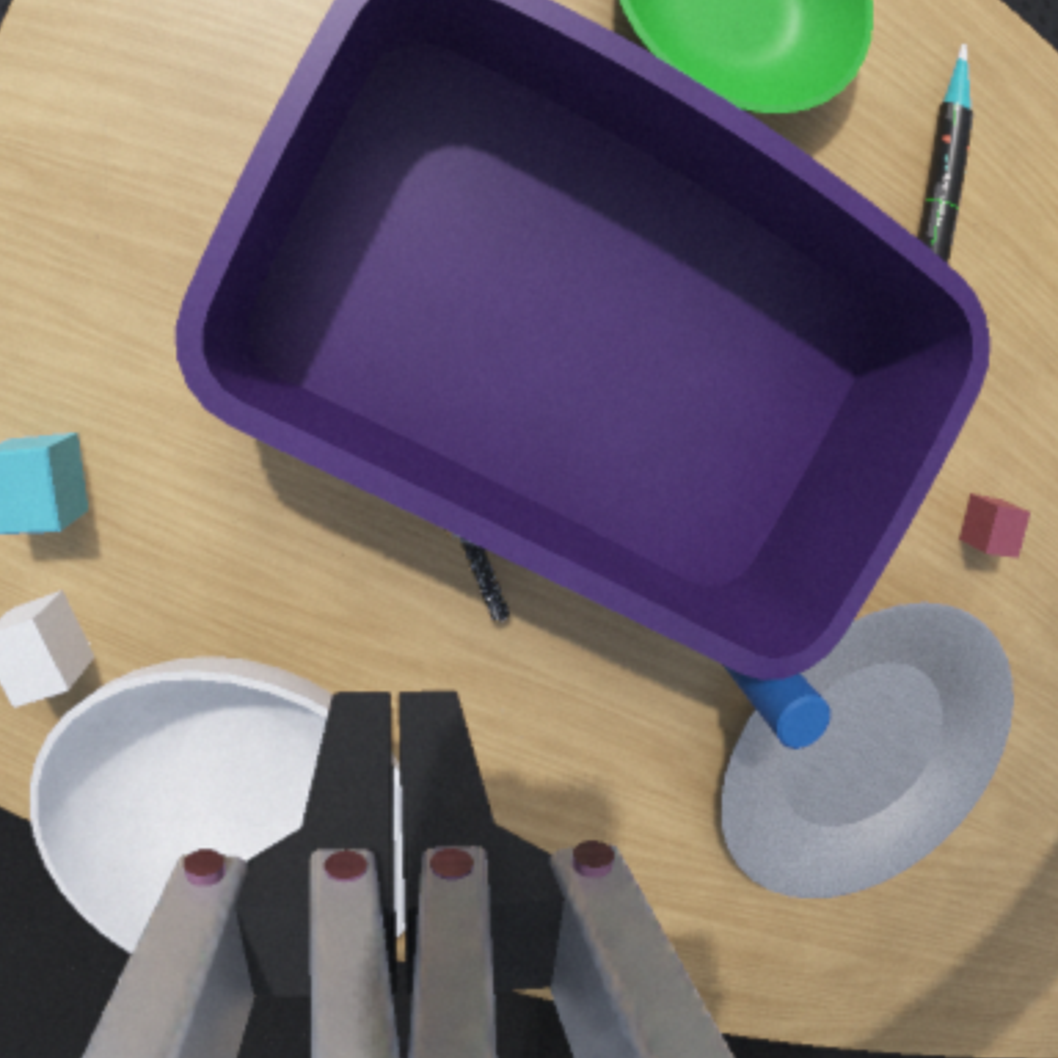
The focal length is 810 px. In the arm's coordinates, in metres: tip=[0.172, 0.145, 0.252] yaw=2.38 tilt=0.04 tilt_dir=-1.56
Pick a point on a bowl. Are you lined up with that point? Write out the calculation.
Bowl: pixel (177, 781)
Spot straight below the gripper: (404, 470)
Error right in the image ≈ -0.100 m
Error up in the image ≈ -0.136 m
Image right, in the arm's axes = (cos(yaw), sin(yaw)) = (cos(2.38), sin(2.38)) = (-0.724, 0.690)
Image up, in the arm's axes = (-sin(yaw), cos(yaw)) = (-0.690, -0.724)
Move = error right * image right + error up * image up = -0.100 * (-0.724, 0.690) + (-0.136) * (-0.690, -0.724) = (0.166, 0.029) m
Target = tip + move = (0.172, 0.145) + (0.166, 0.029) = (0.338, 0.174) m
Length of the move = sqrt(0.166^2 + 0.029^2) = 0.169 m
Lined up (within 0.02 m)? 0.169 >= 0.02, so no
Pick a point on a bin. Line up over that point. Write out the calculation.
Bin: pixel (582, 315)
Spot straight below the gripper: (404, 470)
Error right in the image ≈ 0.065 m
Error up in the image ≈ 0.058 m
Image right, in the arm's axes = (cos(yaw), sin(yaw)) = (cos(2.38), sin(2.38)) = (-0.724, 0.690)
Image up, in the arm's axes = (-sin(yaw), cos(yaw)) = (-0.690, -0.724)
Move = error right * image right + error up * image up = 0.065 * (-0.724, 0.690) + 0.058 * (-0.690, -0.724) = (-0.087, 0.003) m
Target = tip + move = (0.172, 0.145) + (-0.087, 0.003) = (0.085, 0.148) m
Length of the move = sqrt((-0.087)^2 + 0.003^2) = 0.087 m
Lined up before the move (within 0.02 m)? 0.087 >= 0.02, so no
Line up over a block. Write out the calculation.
Block: pixel (31, 483)
Spot straight below the gripper: (404, 470)
Error right in the image ≈ -0.132 m
Error up in the image ≈ 0.005 m
Image right, in the arm's axes = (cos(yaw), sin(yaw)) = (cos(2.38), sin(2.38)) = (-0.724, 0.690)
Image up, in the arm's axes = (-sin(yaw), cos(yaw)) = (-0.690, -0.724)
Move = error right * image right + error up * image up = -0.132 * (-0.724, 0.690) + 0.005 * (-0.690, -0.724) = (0.092, -0.095) m
Target = tip + move = (0.172, 0.145) + (0.092, -0.095) = (0.264, 0.050) m
Length of the move = sqrt(0.092^2 + (-0.095)^2) = 0.132 m
Lined up before the move (within 0.02 m)? 0.132 >= 0.02, so no
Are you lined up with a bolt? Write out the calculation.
Bolt: pixel (483, 579)
Spot straight below the gripper: (404, 470)
Error right in the image ≈ 0.029 m
Error up in the image ≈ -0.040 m
Image right, in the arm's axes = (cos(yaw), sin(yaw)) = (cos(2.38), sin(2.38)) = (-0.724, 0.690)
Image up, in the arm's axes = (-sin(yaw), cos(yaw)) = (-0.690, -0.724)
Move = error right * image right + error up * image up = 0.029 * (-0.724, 0.690) + (-0.040) * (-0.690, -0.724) = (0.007, 0.049) m
Target = tip + move = (0.172, 0.145) + (0.007, 0.049) = (0.179, 0.194) m
Length of the move = sqrt(0.007^2 + 0.049^2) = 0.049 m
Lined up (within 0.02 m)? 0.049 >= 0.02, so no
